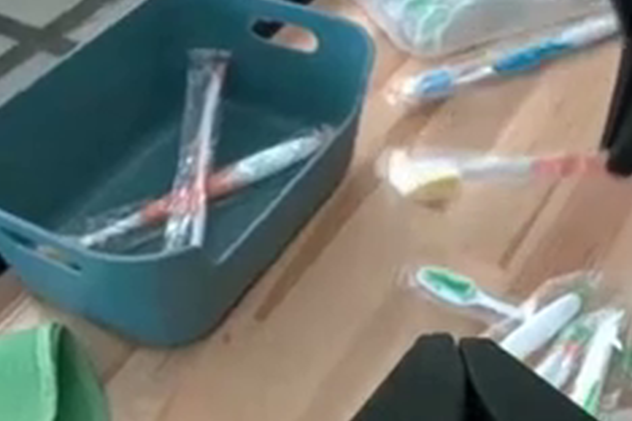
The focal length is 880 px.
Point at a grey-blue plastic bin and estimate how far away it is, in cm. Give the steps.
Location: (63, 155)
Opposite edges: (22, 279), (361, 28)
Apparent span = sqrt((361 - 22)^2 + (279 - 28)^2) = 422 px
Real span ≈ 21.6 cm
Distance = focal length * real span / apparent span = 880 * 21.6 / 422 = 45.0 cm
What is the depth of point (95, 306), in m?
0.406
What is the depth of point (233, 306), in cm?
43.6
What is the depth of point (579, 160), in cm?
51.4
